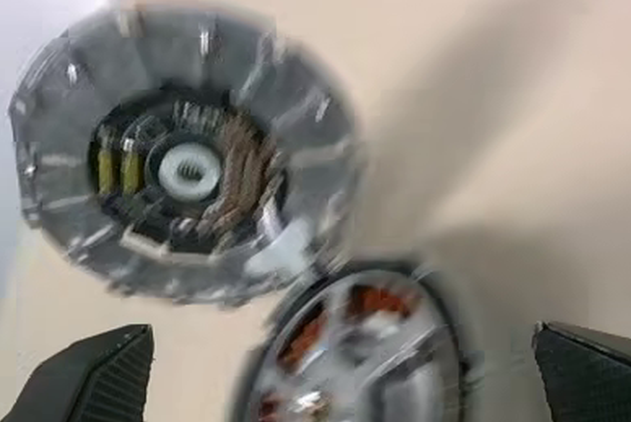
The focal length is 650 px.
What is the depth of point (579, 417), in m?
0.09
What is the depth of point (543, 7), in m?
0.19
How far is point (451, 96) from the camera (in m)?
0.21
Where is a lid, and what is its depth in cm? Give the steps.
Position in the image: (187, 158)
Edges: (15, 146), (357, 162)
Size in pixels = sqrt((357 - 15)^2 + (162 - 146)^2) = 342 px
Real size: about 8.6 cm
Distance from the camera = focal length * real size / size in pixels = 650 * 8.6 / 342 = 16.3 cm
